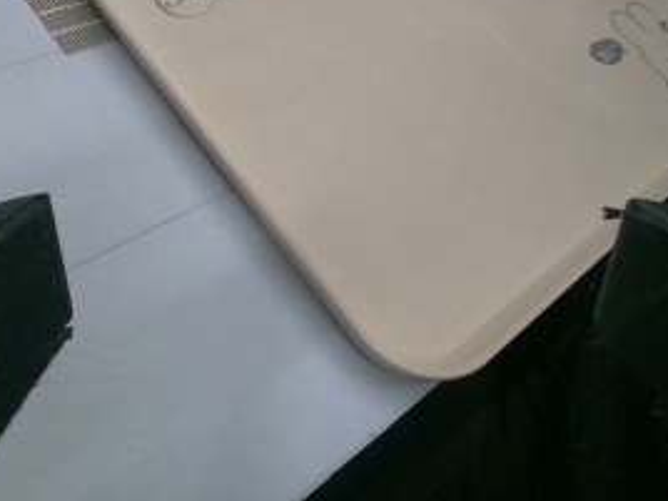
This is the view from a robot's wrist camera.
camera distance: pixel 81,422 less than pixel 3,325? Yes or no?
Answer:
no
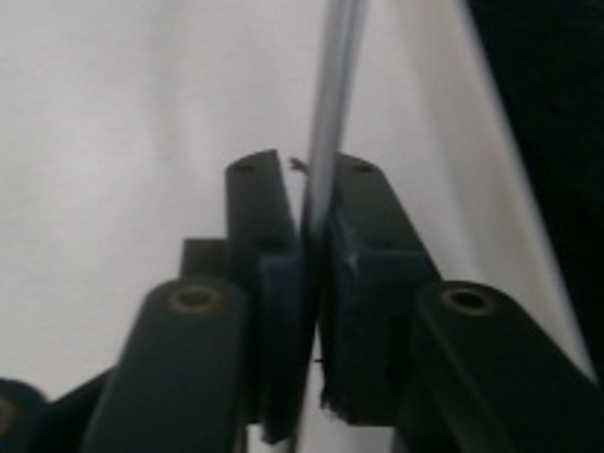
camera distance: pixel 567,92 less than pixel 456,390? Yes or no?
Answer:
no
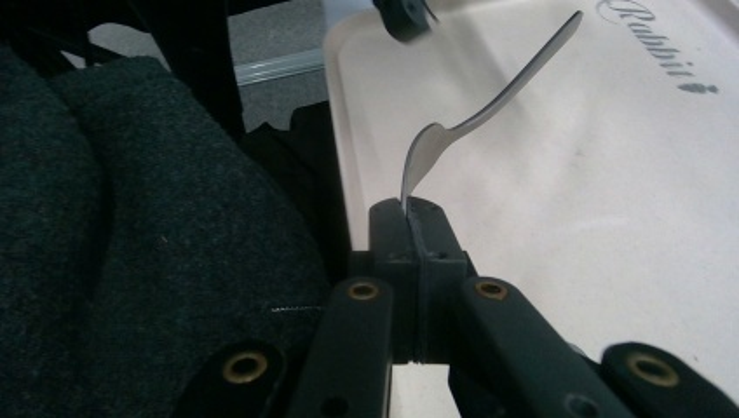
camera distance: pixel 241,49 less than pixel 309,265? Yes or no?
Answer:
no
